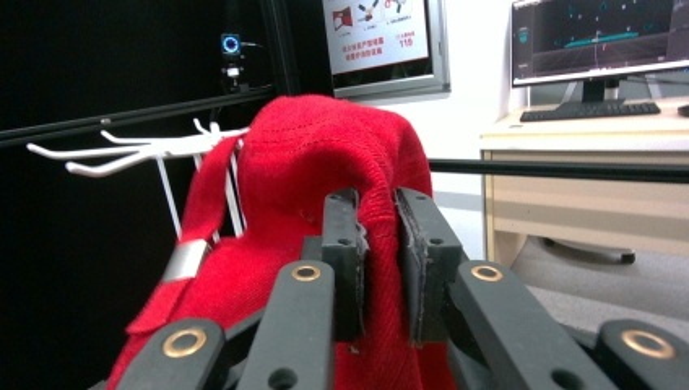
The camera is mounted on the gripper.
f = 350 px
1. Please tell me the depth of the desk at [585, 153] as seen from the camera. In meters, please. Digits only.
1.14
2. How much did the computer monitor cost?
Can't tell its price from a photo.
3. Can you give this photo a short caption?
Robot gripper grasping red fabric near a white rack
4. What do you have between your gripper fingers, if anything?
A red knitted fabric item
